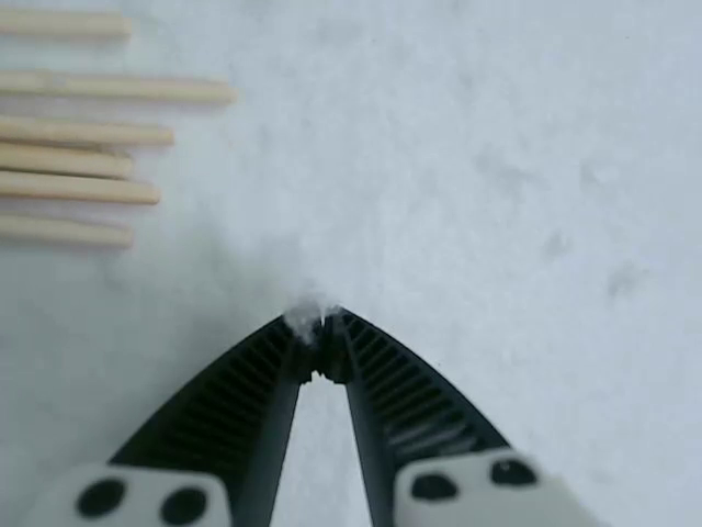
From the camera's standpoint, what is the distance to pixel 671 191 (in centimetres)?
17.5

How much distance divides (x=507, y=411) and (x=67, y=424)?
0.12 metres

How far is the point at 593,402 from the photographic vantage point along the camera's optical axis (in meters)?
0.16

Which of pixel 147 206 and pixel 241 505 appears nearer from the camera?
pixel 241 505

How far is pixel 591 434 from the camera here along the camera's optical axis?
6.37 inches

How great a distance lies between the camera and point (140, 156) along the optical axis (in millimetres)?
126

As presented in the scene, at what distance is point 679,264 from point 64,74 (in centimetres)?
19.8

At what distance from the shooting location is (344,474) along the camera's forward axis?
0.460 feet

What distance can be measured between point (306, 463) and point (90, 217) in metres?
0.09

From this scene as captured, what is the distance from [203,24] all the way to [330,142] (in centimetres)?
4.4

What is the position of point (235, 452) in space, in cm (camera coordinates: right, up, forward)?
(-1.9, -3.4, 8.6)

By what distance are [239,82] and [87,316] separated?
0.233ft

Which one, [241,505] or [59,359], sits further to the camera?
[59,359]

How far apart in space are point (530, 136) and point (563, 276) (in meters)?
0.05

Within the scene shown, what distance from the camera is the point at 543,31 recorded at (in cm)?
16.2

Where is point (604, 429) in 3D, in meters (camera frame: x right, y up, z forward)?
(0.085, -0.057, 0.163)

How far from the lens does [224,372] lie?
10.5 cm

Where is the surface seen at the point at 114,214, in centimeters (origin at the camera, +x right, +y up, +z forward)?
(-5.7, 1.0, 12.4)

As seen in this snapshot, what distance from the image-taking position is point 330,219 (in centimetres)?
13.9

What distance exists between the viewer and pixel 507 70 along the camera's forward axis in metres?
0.16

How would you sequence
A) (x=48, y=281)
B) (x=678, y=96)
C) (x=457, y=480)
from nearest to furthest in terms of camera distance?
1. (x=457, y=480)
2. (x=48, y=281)
3. (x=678, y=96)

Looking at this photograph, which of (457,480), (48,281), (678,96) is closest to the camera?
(457,480)
